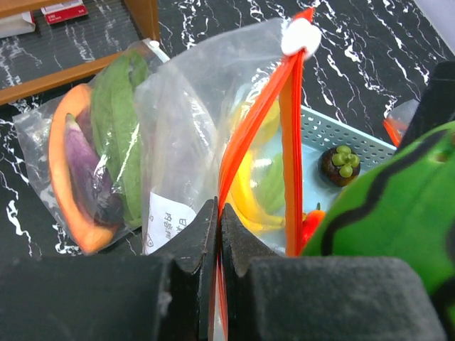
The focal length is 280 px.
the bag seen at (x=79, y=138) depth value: 372 mm
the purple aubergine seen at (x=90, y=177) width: 43 mm
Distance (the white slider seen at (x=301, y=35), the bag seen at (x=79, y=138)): 342 mm
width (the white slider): 16 mm
